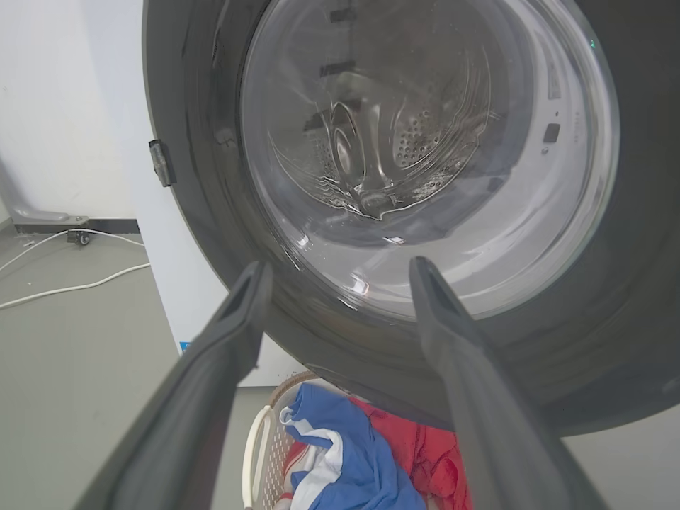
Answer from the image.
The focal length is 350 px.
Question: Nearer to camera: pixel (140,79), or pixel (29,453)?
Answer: pixel (140,79)

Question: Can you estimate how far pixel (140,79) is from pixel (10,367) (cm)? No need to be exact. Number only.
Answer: 70

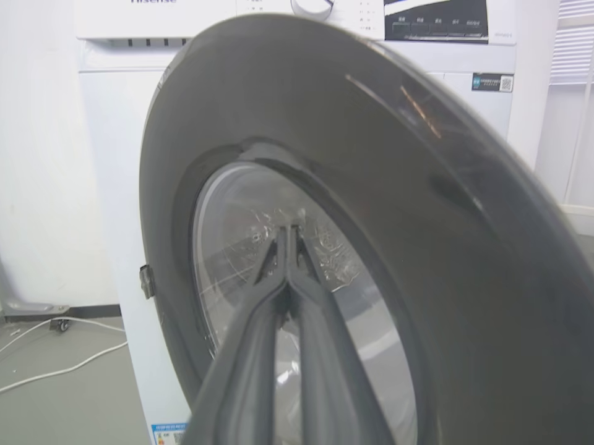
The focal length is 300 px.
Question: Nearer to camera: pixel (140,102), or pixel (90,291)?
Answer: pixel (140,102)

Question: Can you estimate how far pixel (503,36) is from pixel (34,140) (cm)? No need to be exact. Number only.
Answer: 119

